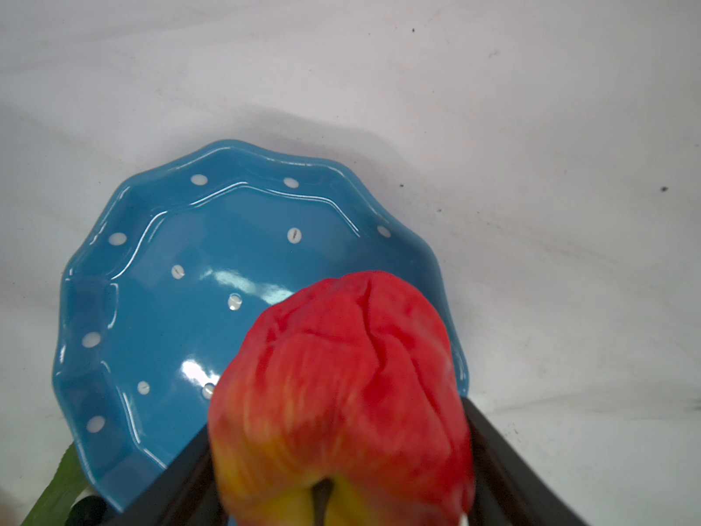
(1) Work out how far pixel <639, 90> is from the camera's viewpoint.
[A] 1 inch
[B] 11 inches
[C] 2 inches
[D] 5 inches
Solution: [D] 5 inches
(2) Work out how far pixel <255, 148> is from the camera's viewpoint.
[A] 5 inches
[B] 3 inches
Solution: [A] 5 inches
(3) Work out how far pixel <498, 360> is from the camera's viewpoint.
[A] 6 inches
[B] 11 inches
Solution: [A] 6 inches
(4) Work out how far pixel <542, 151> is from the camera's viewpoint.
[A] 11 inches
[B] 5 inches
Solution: [B] 5 inches
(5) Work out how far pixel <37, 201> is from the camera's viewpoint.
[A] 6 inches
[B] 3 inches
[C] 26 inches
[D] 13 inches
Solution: [A] 6 inches
